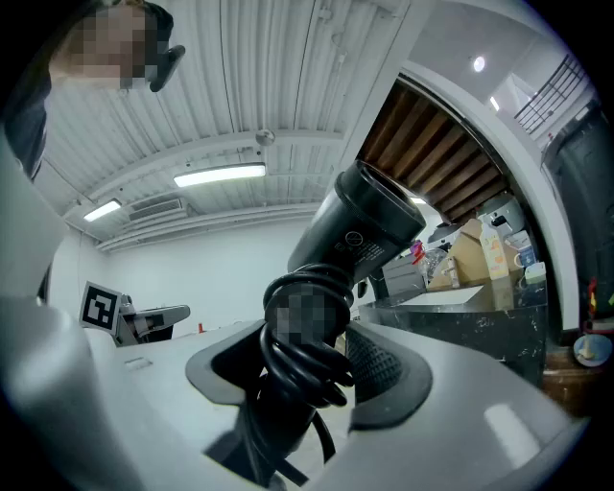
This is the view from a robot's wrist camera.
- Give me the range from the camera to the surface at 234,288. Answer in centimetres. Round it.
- 236 cm
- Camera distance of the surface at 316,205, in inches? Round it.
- 104 in
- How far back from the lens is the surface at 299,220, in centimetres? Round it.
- 301 cm
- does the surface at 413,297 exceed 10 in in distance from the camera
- yes
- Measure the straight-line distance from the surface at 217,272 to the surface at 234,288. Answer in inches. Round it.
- 17 in
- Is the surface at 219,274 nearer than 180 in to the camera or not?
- yes
